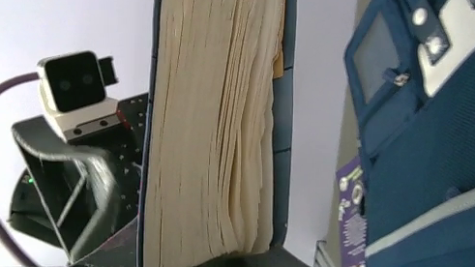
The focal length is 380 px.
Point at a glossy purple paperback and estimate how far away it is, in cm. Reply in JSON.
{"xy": [352, 223], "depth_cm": 56.8}
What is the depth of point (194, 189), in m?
0.085
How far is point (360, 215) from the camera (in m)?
0.542
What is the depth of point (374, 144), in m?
0.408
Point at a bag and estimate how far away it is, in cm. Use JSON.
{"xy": [431, 53], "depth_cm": 31.3}
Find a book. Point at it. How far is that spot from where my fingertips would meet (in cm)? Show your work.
Where the fingertips would meet: at (197, 196), depth ≈ 14.9 cm
Book: at (208, 192), depth ≈ 8.5 cm
Ahead = object depth - fingertip depth = 8.5 - 14.9 = -6.4 cm
Right of the fingertips ≈ 0.4 cm
Down from the fingertips ≈ -0.9 cm
Distance = sqrt(ahead^2 + right^2 + down^2) = sqrt((-6.4)^2 + 0.4^2 + (-0.9)^2) = 6.5 cm
